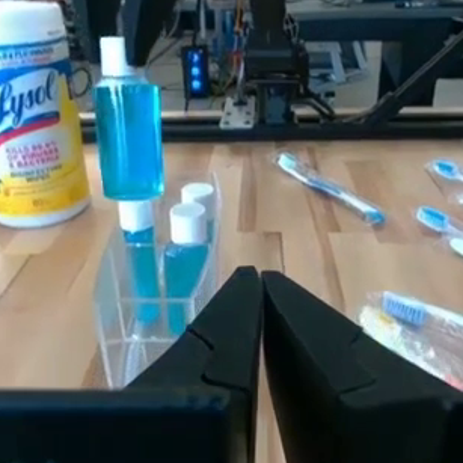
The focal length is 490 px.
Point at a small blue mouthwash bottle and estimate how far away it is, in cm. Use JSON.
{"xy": [124, 94], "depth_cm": 25.3}
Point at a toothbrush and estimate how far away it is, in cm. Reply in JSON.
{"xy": [294, 168], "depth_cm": 60.1}
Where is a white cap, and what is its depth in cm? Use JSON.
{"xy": [134, 208], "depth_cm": 29.3}
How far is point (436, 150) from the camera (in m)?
0.650
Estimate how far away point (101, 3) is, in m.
0.253
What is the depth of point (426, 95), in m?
0.738
